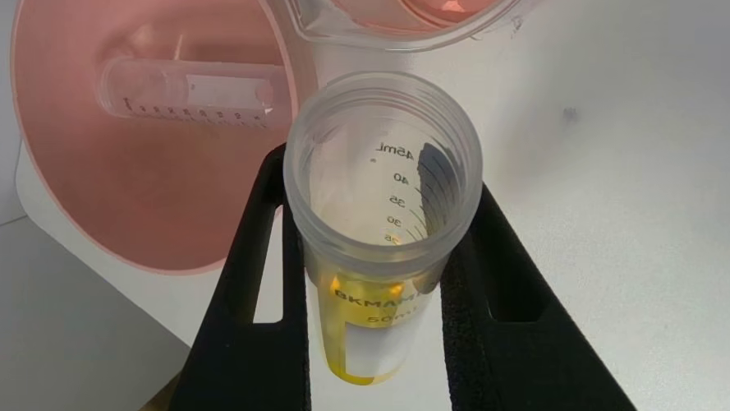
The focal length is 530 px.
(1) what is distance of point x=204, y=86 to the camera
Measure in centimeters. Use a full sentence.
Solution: The range from the camera to point x=204, y=86 is 23.2 centimeters.
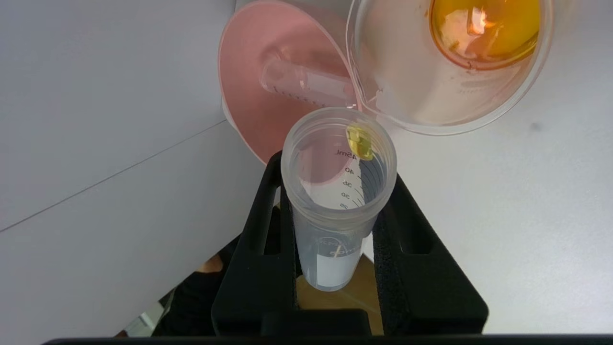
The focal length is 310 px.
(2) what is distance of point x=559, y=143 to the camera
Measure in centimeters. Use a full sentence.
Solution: The range from the camera to point x=559, y=143 is 20.4 centimeters.
